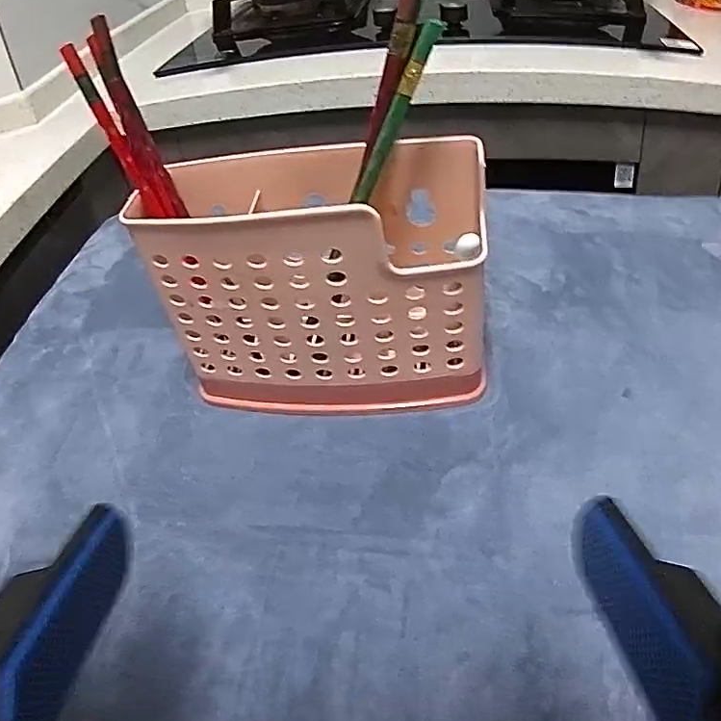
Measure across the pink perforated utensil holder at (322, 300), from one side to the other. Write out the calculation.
True span: about 16.0 cm
Opposite edges: (299, 148), (317, 414)
Span in pixels = sqrt((317 - 299)^2 + (414 - 148)^2) = 267 px
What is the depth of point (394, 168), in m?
0.308
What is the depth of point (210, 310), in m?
0.321
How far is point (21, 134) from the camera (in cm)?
70.7
